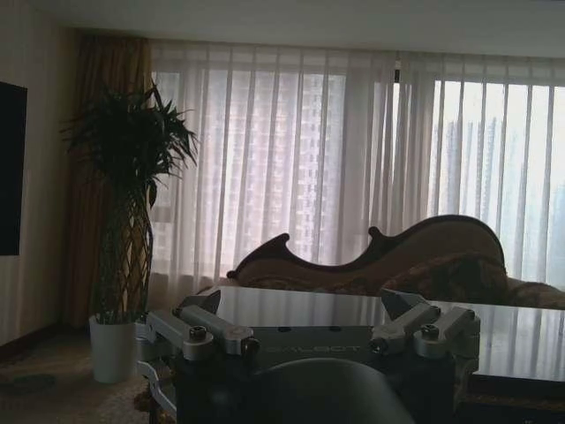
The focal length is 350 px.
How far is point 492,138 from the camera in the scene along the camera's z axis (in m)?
2.685

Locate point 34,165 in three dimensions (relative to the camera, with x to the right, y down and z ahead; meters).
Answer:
(-1.635, -0.329, 2.268)

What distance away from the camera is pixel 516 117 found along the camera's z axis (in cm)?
267.5

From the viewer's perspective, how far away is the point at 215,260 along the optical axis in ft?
8.953

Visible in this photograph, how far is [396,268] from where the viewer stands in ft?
6.694

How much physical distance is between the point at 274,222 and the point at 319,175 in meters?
0.500

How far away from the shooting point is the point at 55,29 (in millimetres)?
2358

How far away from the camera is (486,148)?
2.685 m

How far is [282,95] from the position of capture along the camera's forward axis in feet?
8.913

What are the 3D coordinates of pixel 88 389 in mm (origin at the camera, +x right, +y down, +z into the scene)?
(-1044, 936, 1847)

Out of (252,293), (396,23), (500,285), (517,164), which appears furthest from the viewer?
(517,164)

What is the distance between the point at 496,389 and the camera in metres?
0.476

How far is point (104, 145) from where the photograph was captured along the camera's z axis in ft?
6.247

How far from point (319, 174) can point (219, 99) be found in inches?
38.74

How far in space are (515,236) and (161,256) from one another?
277.1 cm

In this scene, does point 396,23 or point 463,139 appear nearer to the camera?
point 396,23

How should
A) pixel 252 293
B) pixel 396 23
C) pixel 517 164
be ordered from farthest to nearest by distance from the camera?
pixel 517 164 → pixel 396 23 → pixel 252 293

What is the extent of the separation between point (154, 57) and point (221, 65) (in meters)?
0.540

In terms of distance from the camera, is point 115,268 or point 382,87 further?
point 382,87

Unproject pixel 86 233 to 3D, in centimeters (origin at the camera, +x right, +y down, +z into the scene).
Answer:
(-146.9, 13.4, 257.2)

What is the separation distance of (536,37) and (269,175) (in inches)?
77.93

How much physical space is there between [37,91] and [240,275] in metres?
1.786
